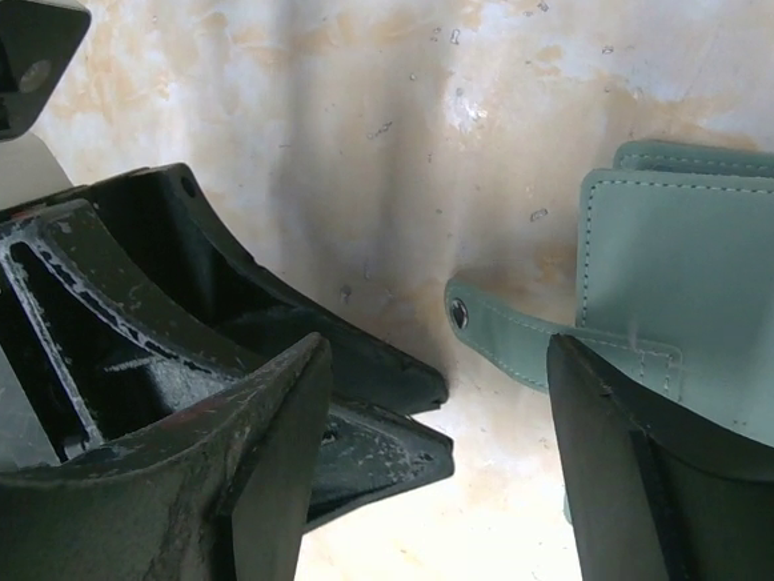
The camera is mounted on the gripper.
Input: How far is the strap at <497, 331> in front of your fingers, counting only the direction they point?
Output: 1.6cm
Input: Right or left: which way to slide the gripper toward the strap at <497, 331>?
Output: right
